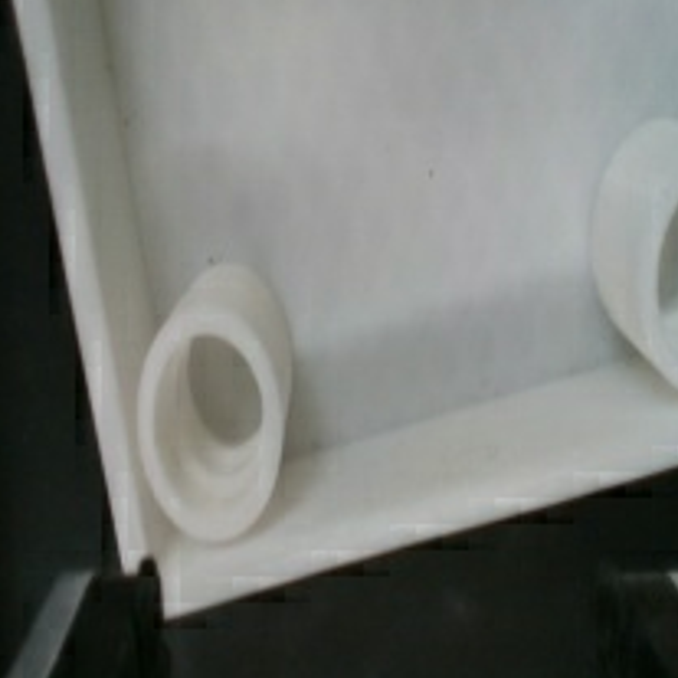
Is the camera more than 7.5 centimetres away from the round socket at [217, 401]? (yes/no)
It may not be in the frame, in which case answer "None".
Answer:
yes
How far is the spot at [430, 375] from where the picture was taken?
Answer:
13.9 centimetres
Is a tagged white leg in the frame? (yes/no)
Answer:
no
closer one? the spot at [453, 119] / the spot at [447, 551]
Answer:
the spot at [453, 119]
